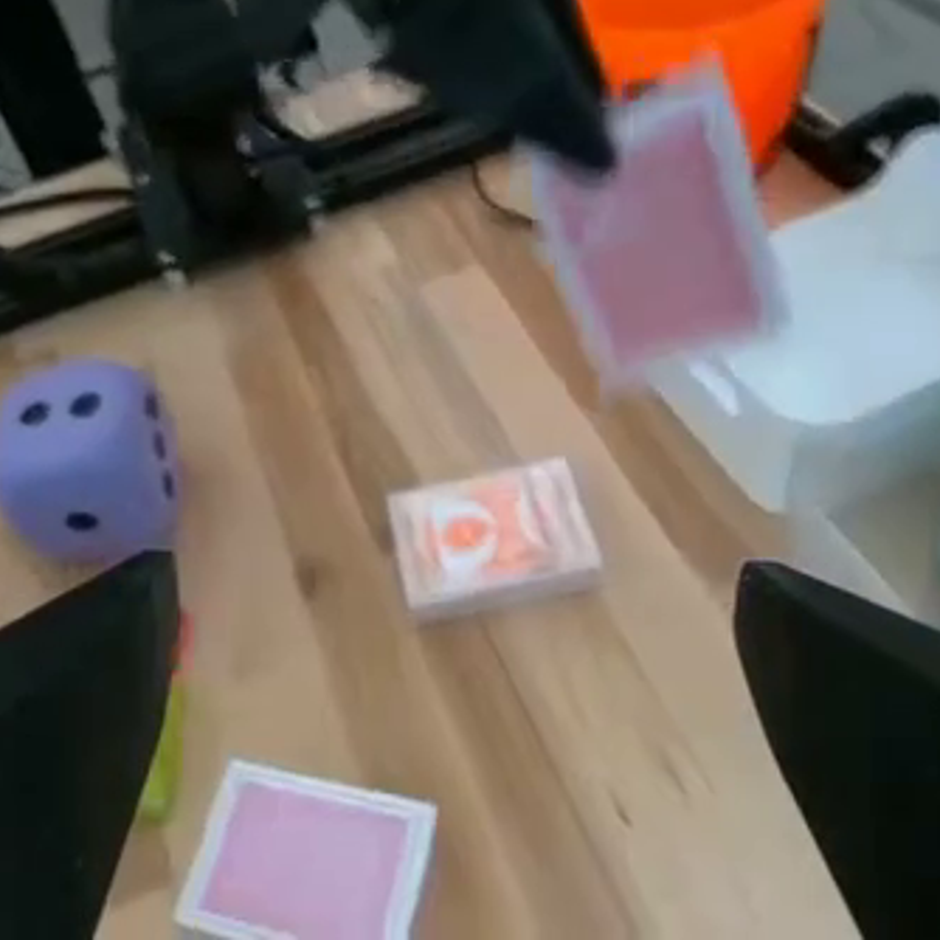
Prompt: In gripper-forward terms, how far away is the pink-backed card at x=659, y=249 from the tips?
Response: 199 mm

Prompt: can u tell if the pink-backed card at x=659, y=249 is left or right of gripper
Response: Right

